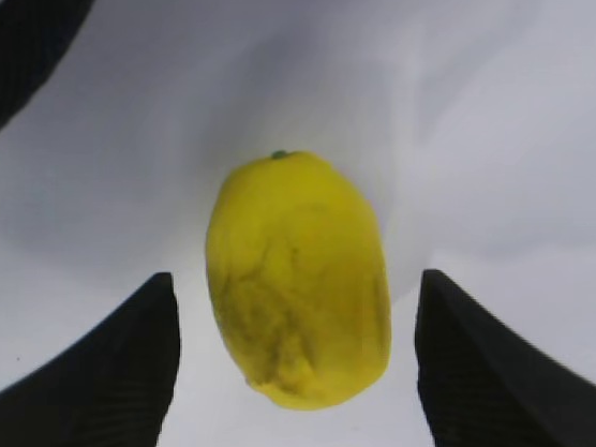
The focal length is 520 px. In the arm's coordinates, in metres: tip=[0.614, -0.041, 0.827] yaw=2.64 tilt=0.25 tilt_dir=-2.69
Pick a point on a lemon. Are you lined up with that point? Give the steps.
Lemon: pixel (297, 249)
Where the gripper would land: (293, 300)
Error right in the picture: about 0.000 m
Error up in the picture: about 0.012 m
Picture right, in the arm's axes = (cos(yaw), sin(yaw)) = (cos(2.64), sin(2.64)) = (-0.877, 0.481)
Picture up, in the arm's axes = (-sin(yaw), cos(yaw)) = (-0.481, -0.877)
Move = error right * picture right + error up * picture up = 0.000 * (-0.877, 0.481) + 0.012 * (-0.481, -0.877) = (-0.006, -0.011) m
Goal = tip + move = (0.614, -0.041) + (-0.006, -0.011) = (0.608, -0.052) m
Distance to move = sqrt((-0.006)^2 + (-0.011)^2) = 0.013 m
Lined up (within 0.02 m)? 0.013 < 0.02, so yes
